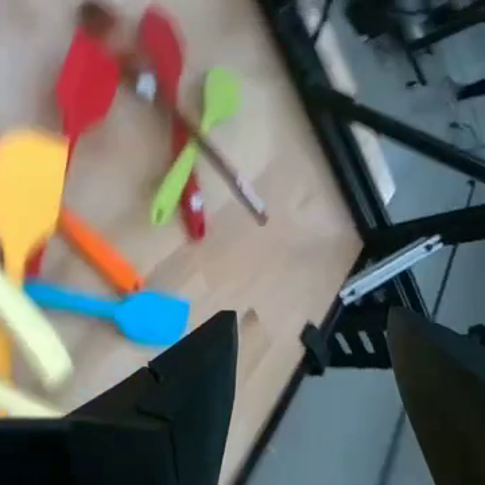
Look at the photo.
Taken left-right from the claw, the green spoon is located 56 mm to the left.
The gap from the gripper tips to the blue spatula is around 232 mm.
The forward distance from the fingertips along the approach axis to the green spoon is 340 mm.
